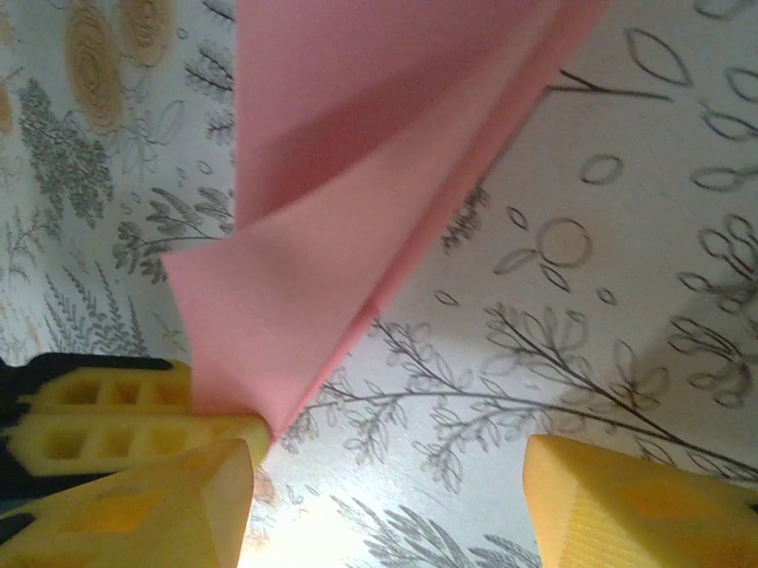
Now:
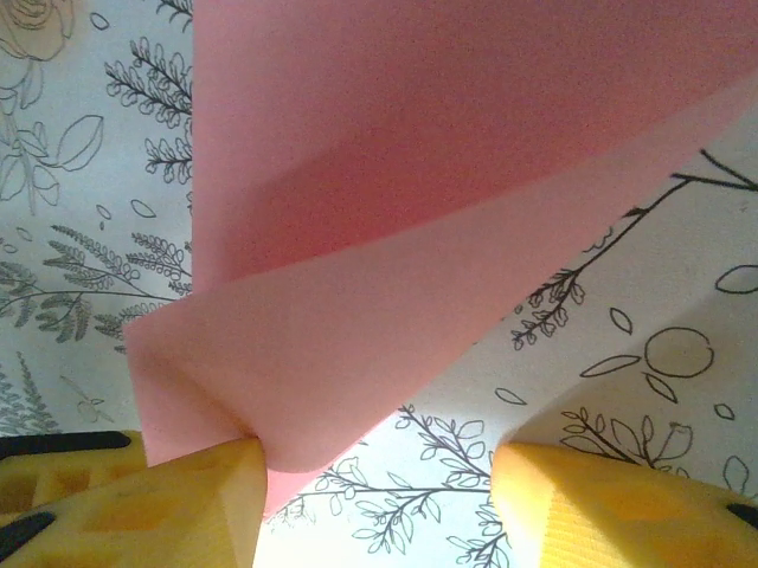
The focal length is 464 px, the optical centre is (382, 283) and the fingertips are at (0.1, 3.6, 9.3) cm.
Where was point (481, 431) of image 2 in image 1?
[428, 333]
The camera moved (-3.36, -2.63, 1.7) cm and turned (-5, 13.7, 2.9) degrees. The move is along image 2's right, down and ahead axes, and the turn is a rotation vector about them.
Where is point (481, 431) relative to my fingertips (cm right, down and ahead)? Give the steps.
Same point in image 1: (428, 333)
Lens distortion: small
Without the rotation = (428, 333) rotated by (5, -13.7, -2.9) degrees = (318, 293)
Parallax in x = 318 - 481 = -163 px
Pixels from centre = 318 - 382 = -64 px
Depth = (focal length * move right - pixels from centre * move ahead) / parallax = (464 * (-3.36) - (-64) * 1.7) / (-163) = (-1559.04 - (-108.8)) / (-163) = -1450.24 / (-163) = 8.9 cm
Right of the camera = (x - centre x) * depth / focal length = (481 - 382) * 8.9 / 464 = 1.9 cm
Down from the camera = (y - centre y) * depth / focal length = (431 - 283) * 8.9 / 464 = 2.8 cm
From the fingertips = (right, down, depth) - fingertips = (1.9, 2.8, 8.9) - (0.1, 3.6, 9.3) = (1.8, -0.8, -0.4) cm
Between the fingers? yes
